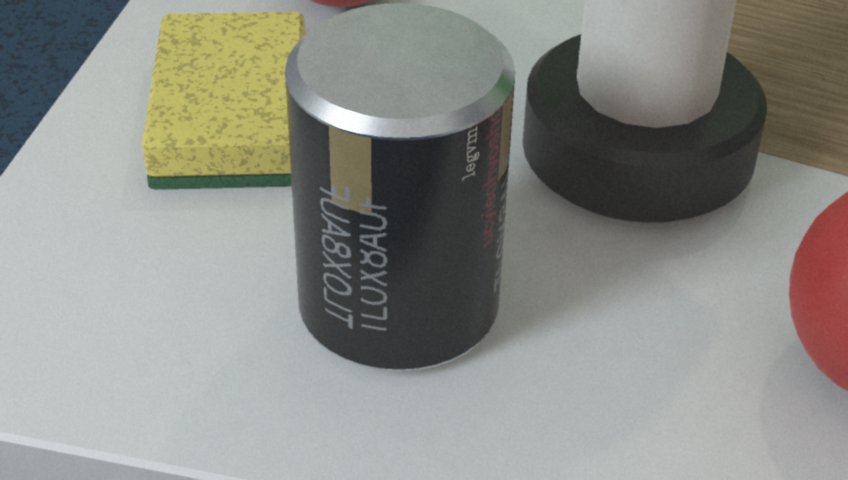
> Can you tell how far the sponge at <220, 101> is from the camera?
0.58 metres.
> From the viewpoint of this shot, is the can at <399, 182> under 0.74 metres away?
Yep.
> Can you see whether point <213, 64> or point <826, 302> is farther from the camera?
Point <213, 64>.
> How far does point <307, 309> lie from the point of view of this shot?
0.50 metres.
> Determine whether point <378, 321> is located at a distance greater than 0.31 metres from the camera.
Yep.
> Find the depth of point <362, 219>.
0.45 metres.
